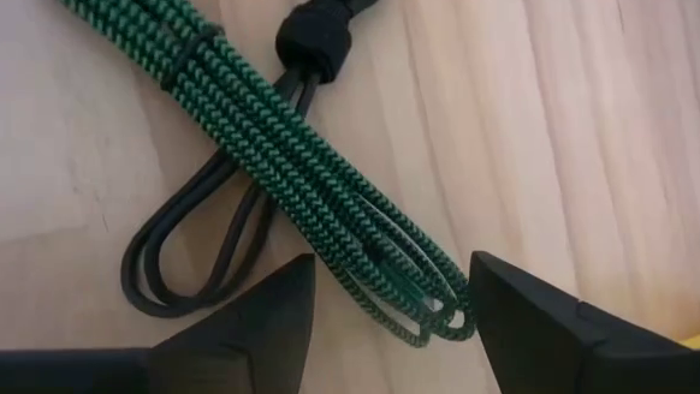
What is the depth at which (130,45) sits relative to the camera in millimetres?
104

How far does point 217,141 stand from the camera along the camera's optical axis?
10.6 centimetres

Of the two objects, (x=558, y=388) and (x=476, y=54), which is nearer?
(x=558, y=388)

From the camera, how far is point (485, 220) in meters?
0.142

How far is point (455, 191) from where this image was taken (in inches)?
5.48

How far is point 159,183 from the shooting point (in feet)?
0.363

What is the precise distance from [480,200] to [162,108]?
10.9 centimetres

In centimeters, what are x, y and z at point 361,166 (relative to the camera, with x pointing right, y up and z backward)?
(0.4, 1.0, -12.9)

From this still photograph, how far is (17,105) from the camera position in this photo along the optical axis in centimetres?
10.2

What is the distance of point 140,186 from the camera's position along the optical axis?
109 mm

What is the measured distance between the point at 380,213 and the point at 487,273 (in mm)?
34

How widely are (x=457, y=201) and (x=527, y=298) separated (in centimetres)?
6.6

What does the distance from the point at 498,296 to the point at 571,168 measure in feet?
0.313

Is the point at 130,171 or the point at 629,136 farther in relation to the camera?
the point at 629,136

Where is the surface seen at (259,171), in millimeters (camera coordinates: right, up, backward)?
(-24, 7, -105)

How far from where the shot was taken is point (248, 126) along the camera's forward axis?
0.342 ft

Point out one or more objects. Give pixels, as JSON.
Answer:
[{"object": "thin black cable", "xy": [154, 250]}, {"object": "dark green braided USB cable", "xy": [303, 192]}]
